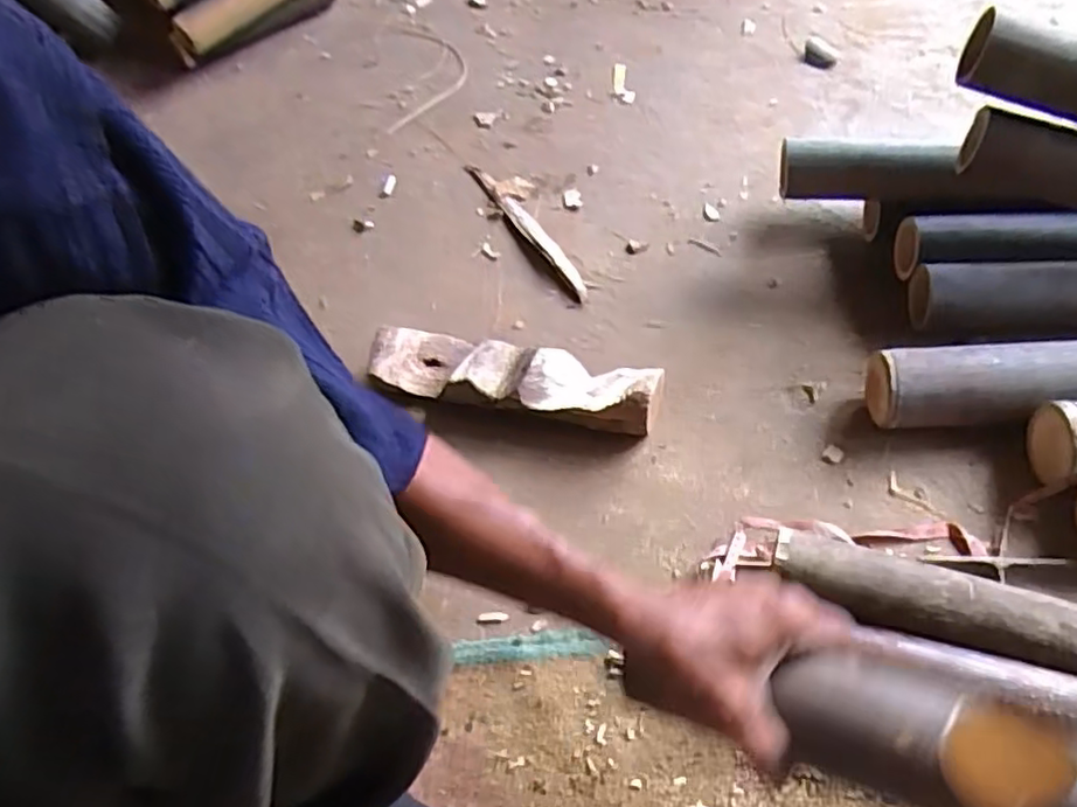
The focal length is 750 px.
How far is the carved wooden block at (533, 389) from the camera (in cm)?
77.3
